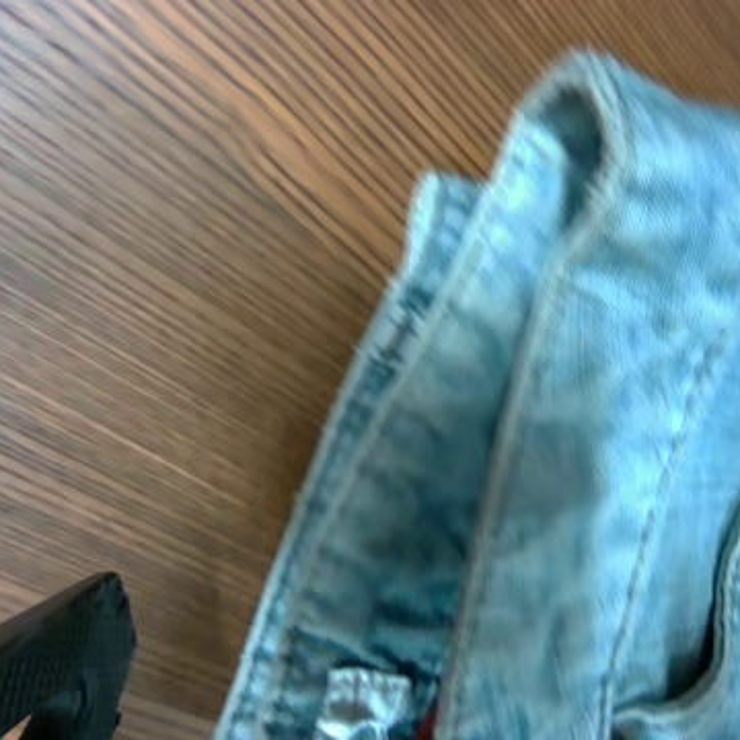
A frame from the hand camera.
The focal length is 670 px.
* **left or right from the fingertips to the cloth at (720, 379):** Right
* **TCP to the cloth along tool axis:** 88 mm
